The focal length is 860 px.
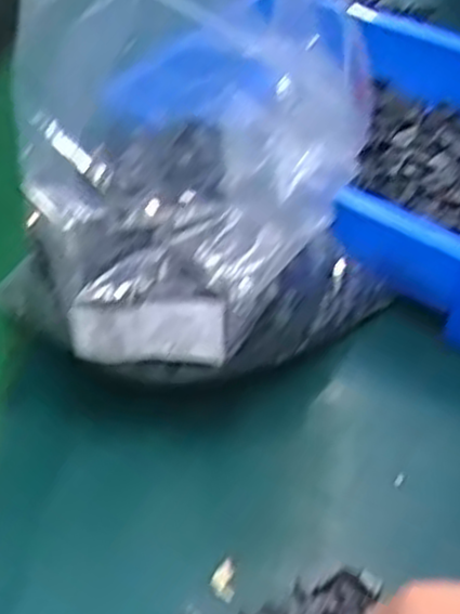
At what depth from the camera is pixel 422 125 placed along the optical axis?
632mm

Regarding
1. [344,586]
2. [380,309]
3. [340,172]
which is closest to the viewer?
[344,586]

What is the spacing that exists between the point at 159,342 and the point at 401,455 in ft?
0.469

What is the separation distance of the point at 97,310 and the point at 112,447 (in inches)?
3.69

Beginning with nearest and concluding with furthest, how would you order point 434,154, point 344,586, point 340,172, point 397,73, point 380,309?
point 344,586 < point 340,172 < point 380,309 < point 434,154 < point 397,73

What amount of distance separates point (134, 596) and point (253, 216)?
18.9 centimetres

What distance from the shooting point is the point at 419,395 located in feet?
1.594

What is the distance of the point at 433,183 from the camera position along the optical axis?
1.793ft

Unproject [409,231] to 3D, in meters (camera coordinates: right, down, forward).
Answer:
(0.099, -0.042, 0.482)

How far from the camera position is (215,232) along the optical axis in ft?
1.383

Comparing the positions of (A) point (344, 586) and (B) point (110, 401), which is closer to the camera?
(A) point (344, 586)

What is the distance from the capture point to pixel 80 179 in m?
0.384

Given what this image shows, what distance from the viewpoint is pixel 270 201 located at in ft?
1.358

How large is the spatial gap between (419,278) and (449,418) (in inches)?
3.21

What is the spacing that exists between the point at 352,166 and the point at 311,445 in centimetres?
14.8

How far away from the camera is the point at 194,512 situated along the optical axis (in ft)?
1.447

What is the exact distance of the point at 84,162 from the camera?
0.379 m

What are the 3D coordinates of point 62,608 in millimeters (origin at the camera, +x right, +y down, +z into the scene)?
(-77, 139, 396)

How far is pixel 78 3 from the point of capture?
16.14 inches

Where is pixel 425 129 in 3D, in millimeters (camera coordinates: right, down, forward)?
(140, -127, 623)

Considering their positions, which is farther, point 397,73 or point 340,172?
point 397,73

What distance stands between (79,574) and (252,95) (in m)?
0.256

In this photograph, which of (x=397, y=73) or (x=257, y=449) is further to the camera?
(x=397, y=73)
